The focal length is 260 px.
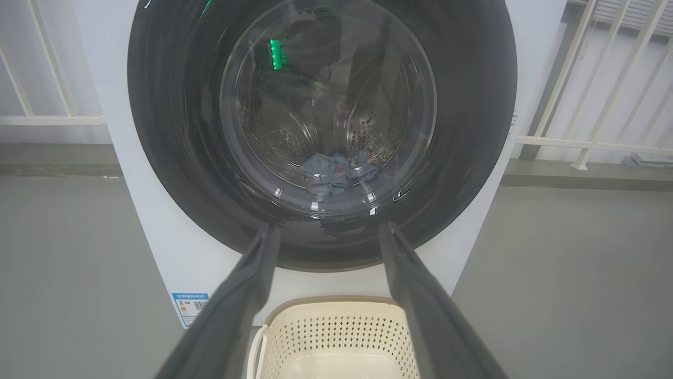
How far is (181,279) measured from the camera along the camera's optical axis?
47.2cm

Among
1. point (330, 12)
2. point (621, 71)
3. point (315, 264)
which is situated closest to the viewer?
point (330, 12)

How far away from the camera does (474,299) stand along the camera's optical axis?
0.71 metres

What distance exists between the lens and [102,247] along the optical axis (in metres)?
0.76

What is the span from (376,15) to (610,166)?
200.0 centimetres

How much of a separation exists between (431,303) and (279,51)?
351 millimetres

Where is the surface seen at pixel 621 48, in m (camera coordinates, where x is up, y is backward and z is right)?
(0.768, -1.175, 1.387)

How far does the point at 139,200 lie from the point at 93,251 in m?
0.58

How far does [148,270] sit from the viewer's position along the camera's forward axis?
0.69 metres

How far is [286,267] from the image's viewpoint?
44.0cm

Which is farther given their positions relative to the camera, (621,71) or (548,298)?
(621,71)

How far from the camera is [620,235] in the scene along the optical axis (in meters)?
1.06

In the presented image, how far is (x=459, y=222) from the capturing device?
0.48 m

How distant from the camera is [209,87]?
32.2 centimetres

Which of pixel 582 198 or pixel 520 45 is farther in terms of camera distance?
pixel 582 198

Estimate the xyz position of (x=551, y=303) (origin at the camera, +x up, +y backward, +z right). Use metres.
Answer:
(-0.288, -0.712, 0.600)

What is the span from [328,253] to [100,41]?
1.342 feet

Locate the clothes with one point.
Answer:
(336, 169)
